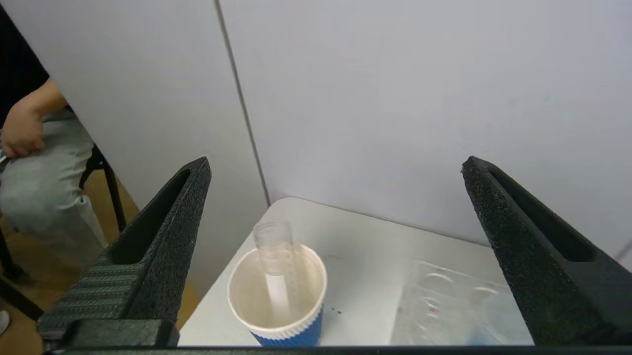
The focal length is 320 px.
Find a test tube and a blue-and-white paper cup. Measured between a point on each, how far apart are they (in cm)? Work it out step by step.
Test tube: at (279, 265), depth ≈ 27.6 cm
Blue-and-white paper cup: at (249, 299), depth ≈ 27.1 cm
Offset across the image ≈ 3.8 cm
Depth offset = 27.6 − 27.1 = 0.5 cm
Distance = √(offset across the image² + depth offset²) = √(3.8² + 0.5²) = 3.8 cm
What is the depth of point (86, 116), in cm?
61.7
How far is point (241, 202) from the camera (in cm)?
55.3
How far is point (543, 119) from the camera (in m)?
0.261
